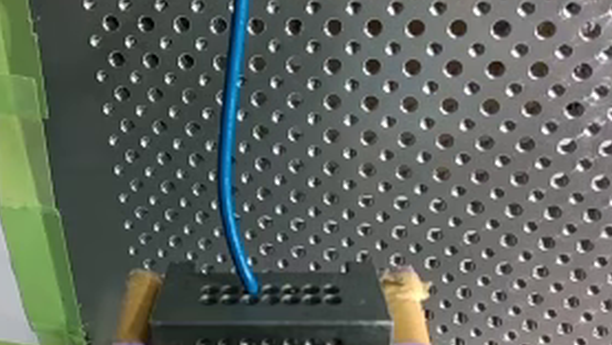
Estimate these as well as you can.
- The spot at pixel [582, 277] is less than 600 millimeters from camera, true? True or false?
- true
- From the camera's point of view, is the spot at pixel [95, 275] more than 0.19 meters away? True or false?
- true
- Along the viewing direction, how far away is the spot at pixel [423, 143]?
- 36.2 centimeters
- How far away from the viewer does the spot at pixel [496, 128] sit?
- 35.1 centimeters
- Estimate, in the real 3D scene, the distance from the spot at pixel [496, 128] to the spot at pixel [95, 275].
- 27.3 centimeters
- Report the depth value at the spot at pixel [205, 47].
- 35.3 centimeters
